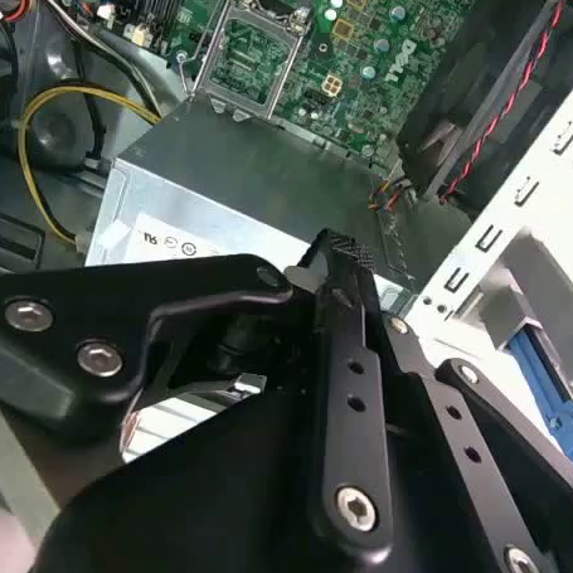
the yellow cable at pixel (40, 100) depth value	11.4 inches
